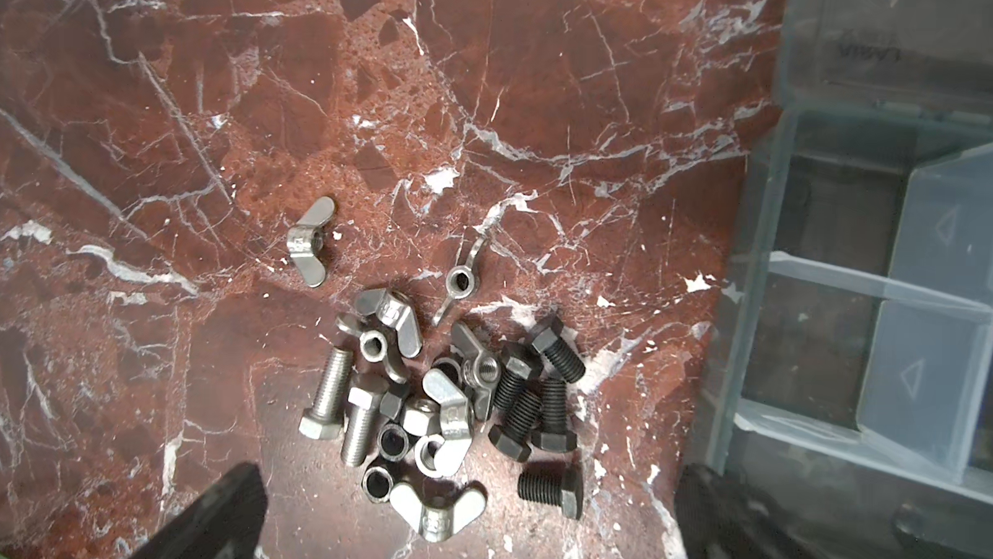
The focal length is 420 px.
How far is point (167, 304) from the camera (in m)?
0.30
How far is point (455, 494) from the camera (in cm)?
25.1
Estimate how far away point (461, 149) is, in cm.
26.2
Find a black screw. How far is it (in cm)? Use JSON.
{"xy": [556, 490], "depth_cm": 22.5}
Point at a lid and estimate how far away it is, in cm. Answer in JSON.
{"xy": [928, 22], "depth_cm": 20.7}
